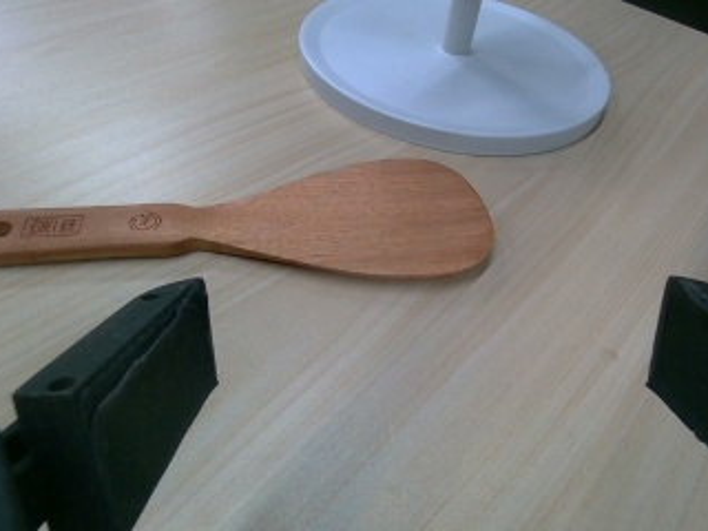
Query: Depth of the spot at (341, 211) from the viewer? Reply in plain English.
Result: Around 21 centimeters.
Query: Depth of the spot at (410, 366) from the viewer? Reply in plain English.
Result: Around 17 centimeters.
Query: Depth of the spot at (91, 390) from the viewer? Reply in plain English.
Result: Around 6 centimeters.
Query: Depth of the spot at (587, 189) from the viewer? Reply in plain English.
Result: Around 25 centimeters.
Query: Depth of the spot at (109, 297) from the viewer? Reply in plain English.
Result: Around 18 centimeters.
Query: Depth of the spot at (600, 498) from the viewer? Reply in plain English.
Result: Around 15 centimeters.
